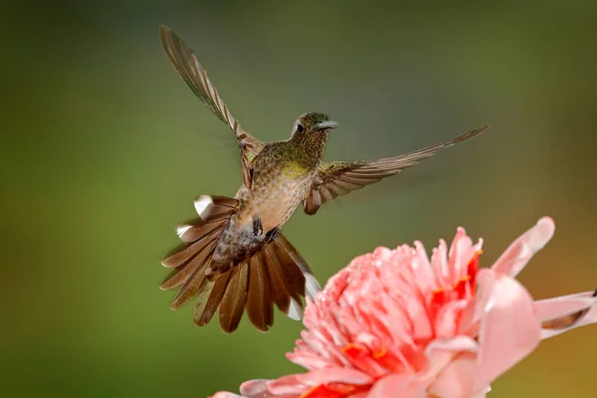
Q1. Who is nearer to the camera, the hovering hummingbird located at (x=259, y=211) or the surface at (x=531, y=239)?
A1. The surface at (x=531, y=239)

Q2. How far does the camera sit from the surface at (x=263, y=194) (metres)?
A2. 0.336 metres

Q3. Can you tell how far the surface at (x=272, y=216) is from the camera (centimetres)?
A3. 33.6 centimetres

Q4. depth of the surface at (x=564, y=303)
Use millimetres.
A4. 245 millimetres

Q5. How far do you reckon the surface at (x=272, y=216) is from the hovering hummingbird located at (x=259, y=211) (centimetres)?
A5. 0.4 centimetres

